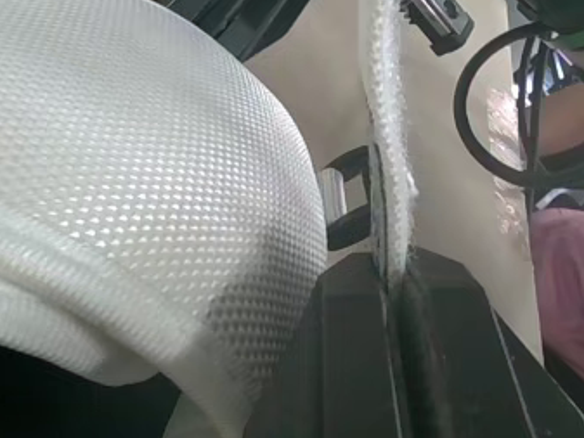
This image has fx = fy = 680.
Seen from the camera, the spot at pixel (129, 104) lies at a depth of 9.6 cm.
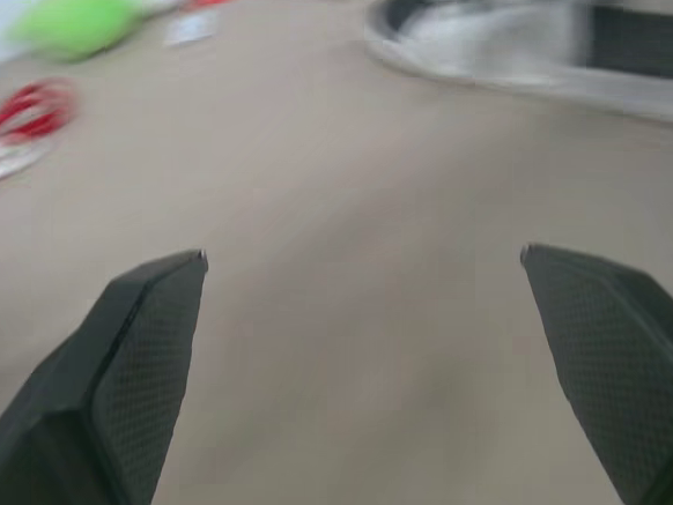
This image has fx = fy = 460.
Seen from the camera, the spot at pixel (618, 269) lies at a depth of 7.6 cm.
